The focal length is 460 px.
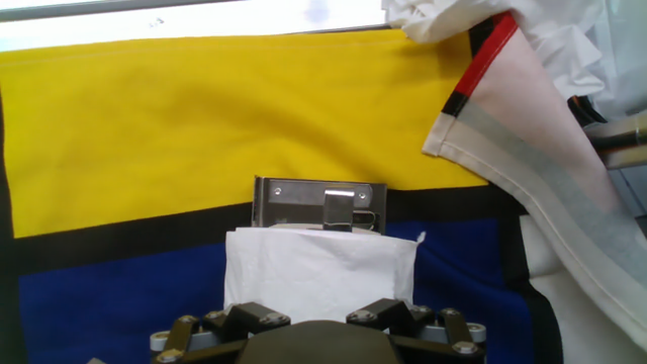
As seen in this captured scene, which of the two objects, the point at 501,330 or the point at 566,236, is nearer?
the point at 566,236

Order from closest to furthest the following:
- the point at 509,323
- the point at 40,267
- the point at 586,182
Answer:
the point at 586,182 < the point at 40,267 < the point at 509,323

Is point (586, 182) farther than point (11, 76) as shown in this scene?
No

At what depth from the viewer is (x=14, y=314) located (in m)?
0.32

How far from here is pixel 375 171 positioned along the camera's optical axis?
1.172 feet

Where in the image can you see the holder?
(318, 205)

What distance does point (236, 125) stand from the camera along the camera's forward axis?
349 millimetres

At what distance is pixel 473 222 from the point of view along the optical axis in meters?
0.36

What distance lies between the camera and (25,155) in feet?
1.09

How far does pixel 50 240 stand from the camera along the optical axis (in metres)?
0.33

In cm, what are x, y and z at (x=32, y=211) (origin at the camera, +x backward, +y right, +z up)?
(-32.9, -21.1, -2.4)

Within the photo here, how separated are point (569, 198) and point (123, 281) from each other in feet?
1.05

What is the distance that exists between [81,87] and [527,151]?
328mm

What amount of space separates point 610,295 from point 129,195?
34.8 centimetres

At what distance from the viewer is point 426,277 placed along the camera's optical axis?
1.156 feet

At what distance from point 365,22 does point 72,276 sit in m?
0.29

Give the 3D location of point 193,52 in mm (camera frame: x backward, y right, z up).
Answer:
(-350, -102, 96)

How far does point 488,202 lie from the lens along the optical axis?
14.33 inches
